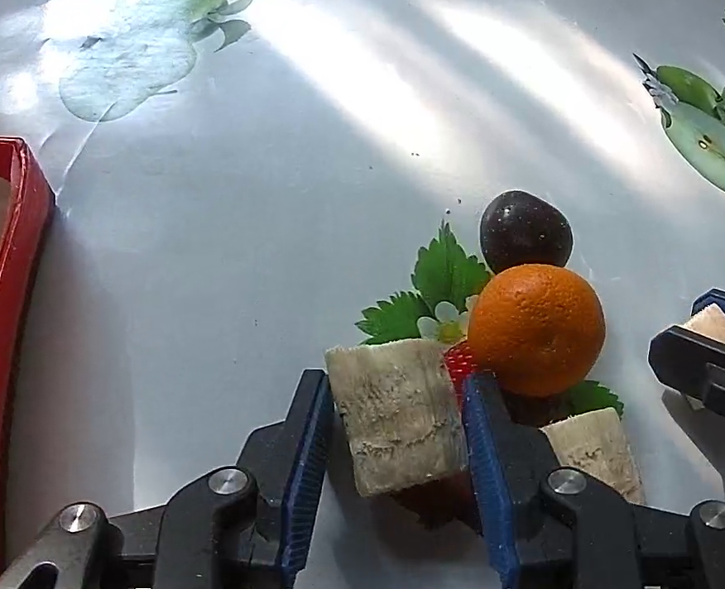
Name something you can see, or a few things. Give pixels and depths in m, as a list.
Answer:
- red-rimmed tray (8, 240): 0.108 m
- dark plum (523, 232): 0.134 m

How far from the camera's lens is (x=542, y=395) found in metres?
0.124

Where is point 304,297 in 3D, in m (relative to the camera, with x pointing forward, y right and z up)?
(0.144, -0.016, -0.001)

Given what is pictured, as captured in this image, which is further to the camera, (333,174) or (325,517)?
(333,174)

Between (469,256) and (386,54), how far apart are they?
0.098 metres

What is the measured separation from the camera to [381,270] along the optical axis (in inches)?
5.91

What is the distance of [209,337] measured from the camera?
135mm

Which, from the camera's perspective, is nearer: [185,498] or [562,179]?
[185,498]

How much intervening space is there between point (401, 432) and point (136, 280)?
0.088 metres

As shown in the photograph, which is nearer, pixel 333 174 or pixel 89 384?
pixel 89 384

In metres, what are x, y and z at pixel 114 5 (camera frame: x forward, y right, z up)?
(0.198, -0.124, 0.137)

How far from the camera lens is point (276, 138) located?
0.168 metres

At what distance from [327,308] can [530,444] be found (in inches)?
2.77

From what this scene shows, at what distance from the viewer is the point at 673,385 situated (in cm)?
13.1

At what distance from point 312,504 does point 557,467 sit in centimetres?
4.6

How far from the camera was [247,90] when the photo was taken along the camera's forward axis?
0.582 ft

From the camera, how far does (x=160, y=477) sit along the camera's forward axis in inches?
4.63

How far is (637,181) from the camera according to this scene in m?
0.180
